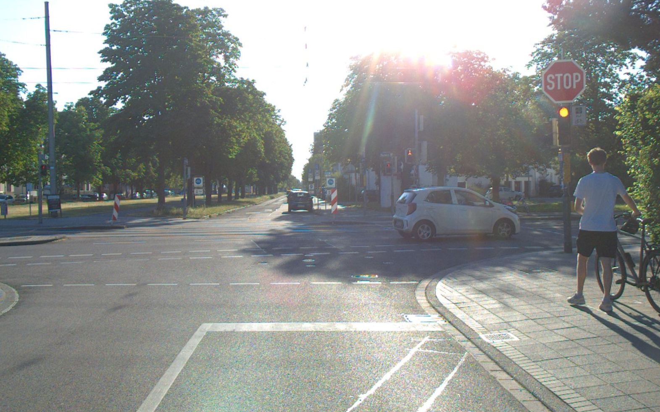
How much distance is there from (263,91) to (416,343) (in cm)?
4929

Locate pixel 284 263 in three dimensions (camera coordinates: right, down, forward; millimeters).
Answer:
(-968, 1160, 14322)

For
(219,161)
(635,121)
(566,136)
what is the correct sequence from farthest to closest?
(219,161) → (566,136) → (635,121)

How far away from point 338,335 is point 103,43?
4024cm

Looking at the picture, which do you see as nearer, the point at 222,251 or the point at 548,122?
the point at 222,251

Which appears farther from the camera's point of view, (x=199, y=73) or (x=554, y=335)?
(x=199, y=73)

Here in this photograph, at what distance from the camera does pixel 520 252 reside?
15.7 metres

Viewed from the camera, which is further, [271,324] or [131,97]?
[131,97]

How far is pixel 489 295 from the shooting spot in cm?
970

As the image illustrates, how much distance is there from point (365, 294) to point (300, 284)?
1436mm

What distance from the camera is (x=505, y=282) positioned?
1081 cm

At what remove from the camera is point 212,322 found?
8033mm

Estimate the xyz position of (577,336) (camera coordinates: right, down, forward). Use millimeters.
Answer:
(2514, 1267, 6959)

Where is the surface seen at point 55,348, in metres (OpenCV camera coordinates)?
(-2.68, 1.32, 6.60)

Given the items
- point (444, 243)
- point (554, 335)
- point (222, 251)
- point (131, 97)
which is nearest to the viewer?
point (554, 335)

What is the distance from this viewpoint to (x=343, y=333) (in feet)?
24.8

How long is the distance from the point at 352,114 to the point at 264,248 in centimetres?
3182

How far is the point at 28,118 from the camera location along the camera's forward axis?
74.2 meters

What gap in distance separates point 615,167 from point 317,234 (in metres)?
13.7

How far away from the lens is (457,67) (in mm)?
37964

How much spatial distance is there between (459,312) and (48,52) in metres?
35.3

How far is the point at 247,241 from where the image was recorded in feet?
63.2

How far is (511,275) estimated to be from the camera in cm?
1147
